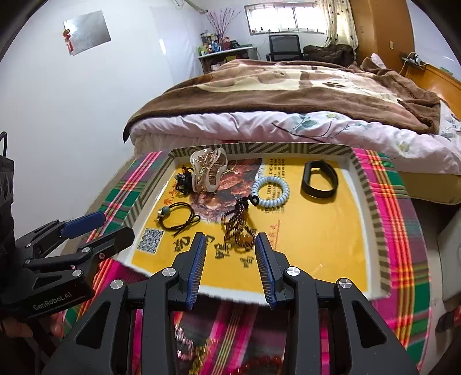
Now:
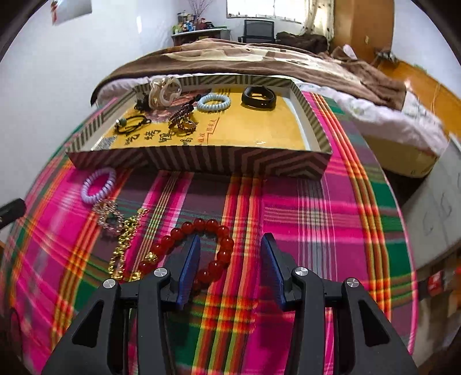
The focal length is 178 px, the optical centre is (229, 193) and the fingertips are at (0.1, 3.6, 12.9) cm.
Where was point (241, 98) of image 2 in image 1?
[301, 185]
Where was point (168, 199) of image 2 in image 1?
[235, 332]
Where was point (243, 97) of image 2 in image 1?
[303, 184]
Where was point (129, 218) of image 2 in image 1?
[199, 346]
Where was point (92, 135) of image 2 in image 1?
[132, 225]
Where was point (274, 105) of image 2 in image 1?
[336, 193]
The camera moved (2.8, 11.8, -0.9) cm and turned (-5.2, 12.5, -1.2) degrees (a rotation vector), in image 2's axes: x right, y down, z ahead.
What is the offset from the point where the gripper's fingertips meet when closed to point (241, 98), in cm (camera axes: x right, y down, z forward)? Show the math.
Same point in image 1: (301, 185)
Lens distortion: too large to triangulate
Estimated depth ≈ 25.1 cm
Right of the camera ≈ 2.0 cm
Down from the camera ≈ -14.9 cm
Offset = (right, down, depth) − fingertips = (2.0, -14.9, 25.1) − (0.1, 3.6, 12.9) = (1.9, -18.5, 12.2) cm
Between the fingers? no
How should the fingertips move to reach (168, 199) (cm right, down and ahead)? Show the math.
Same point in image 1: (235, 332)
Lens distortion: too large to triangulate
Estimated depth ≈ 15.3 cm
Right of the camera ≈ -5.4 cm
Down from the camera ≈ 0.5 cm
Offset = (right, down, depth) − fingertips = (-5.4, 0.5, 15.3) − (0.1, 3.6, 12.9) = (-5.5, -3.1, 2.4) cm
Between the fingers? no
